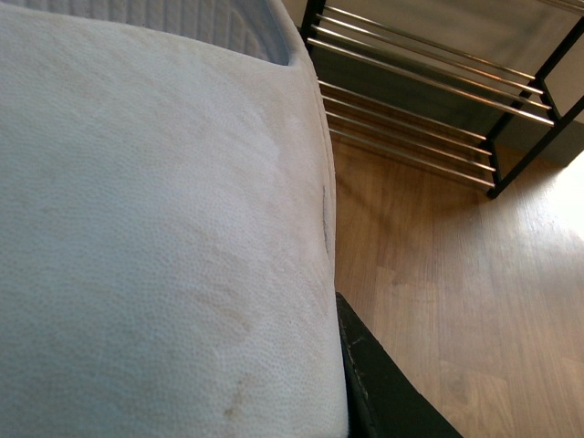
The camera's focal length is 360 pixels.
<question>Report the depth value at pixel (247, 107). No need to be exact.</question>
<answer>73 mm</answer>
<question>What's the distance to pixel (490, 349) from the camera position? No need to be exact.</question>
<answer>562 mm</answer>
<question>How far is pixel (289, 207) from me, looking through this camera? No need to be exact.</question>
<answer>69 mm</answer>
